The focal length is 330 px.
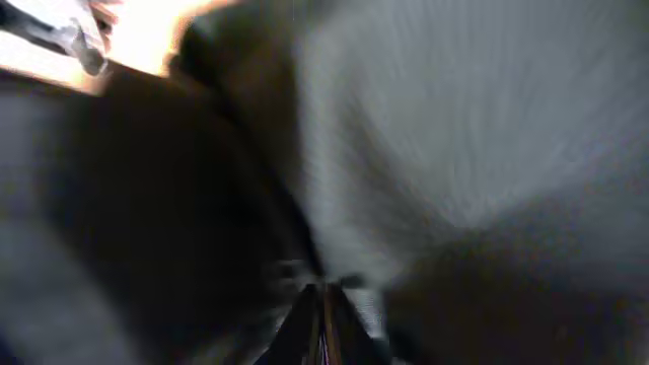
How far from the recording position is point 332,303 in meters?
0.078
